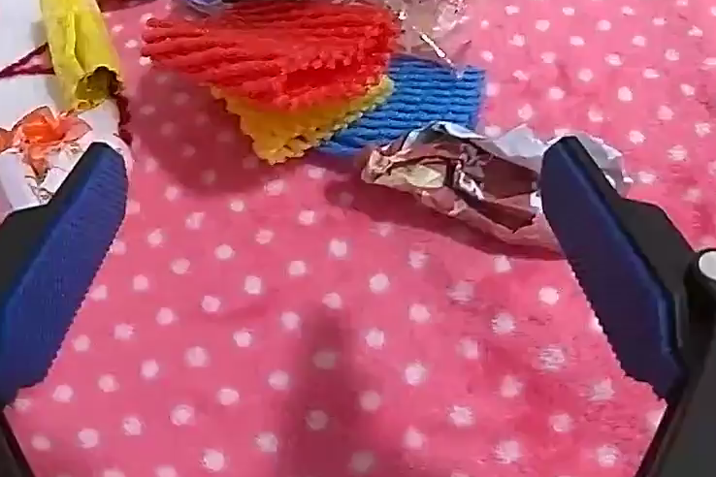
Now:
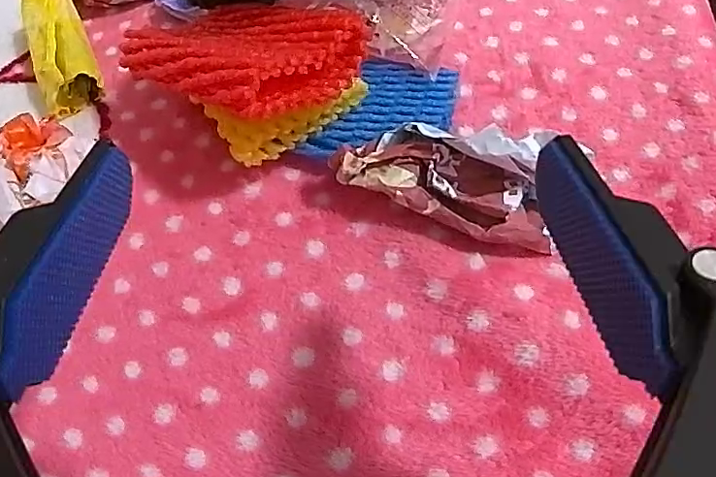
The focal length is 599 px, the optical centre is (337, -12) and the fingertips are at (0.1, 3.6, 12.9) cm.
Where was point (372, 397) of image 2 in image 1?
[394, 400]
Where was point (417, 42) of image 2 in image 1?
[444, 39]
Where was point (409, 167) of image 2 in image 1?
[436, 166]
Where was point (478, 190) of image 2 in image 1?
[505, 191]
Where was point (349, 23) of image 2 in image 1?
[378, 19]
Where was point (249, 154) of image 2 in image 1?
[273, 151]
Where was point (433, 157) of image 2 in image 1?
[460, 157]
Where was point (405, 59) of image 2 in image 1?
[431, 57]
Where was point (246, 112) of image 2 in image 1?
[272, 106]
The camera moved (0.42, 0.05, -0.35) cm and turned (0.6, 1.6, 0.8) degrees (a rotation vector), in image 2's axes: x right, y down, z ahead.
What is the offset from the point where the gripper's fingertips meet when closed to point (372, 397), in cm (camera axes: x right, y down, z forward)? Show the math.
Match in image 1: (394, 400)
Lens distortion: too large to triangulate
Depth by eye ≈ 14.7 cm
Right of the camera ≈ 1.0 cm
Down from the camera ≈ 12.2 cm
From the fingertips = (right, down, depth) - fingertips = (1.0, 12.2, 14.7) - (0.1, 3.6, 12.9) = (0.9, 8.6, 1.8) cm
Is that point where the fingertips would close? no
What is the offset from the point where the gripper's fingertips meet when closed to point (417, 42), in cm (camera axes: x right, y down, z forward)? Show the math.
Match in image 1: (444, 39)
Lens distortion: small
Corrected for the turn = (444, 39) rotated by (-0.6, -1.6, -0.8) degrees = (428, 44)
Shift in x = 428 - 417 = 11 px
Pixels from centre = 428 - 337 = 91 px
Depth = (focal length × move right - pixels from centre × move ahead) / shift = (599 × 0.42 - 91 × (-0.35)) / 11 = (251.58 - (-31.85)) / 11 = 283.43 / 11 = 25.8 cm
Right of the camera = (x - centre x) × depth / focal length = (417 - 337) × 25.8 / 599 = 3.4 cm
Down from the camera = (y - centre y) × depth / focal length = (42 - (-12)) × 25.8 / 599 = 2.3 cm
From the fingertips = (right, down, depth) - fingertips = (3.4, 2.3, 25.8) - (0.1, 3.6, 12.9) = (3.3, -1.3, 12.9) cm
Is that point where the fingertips would close? no
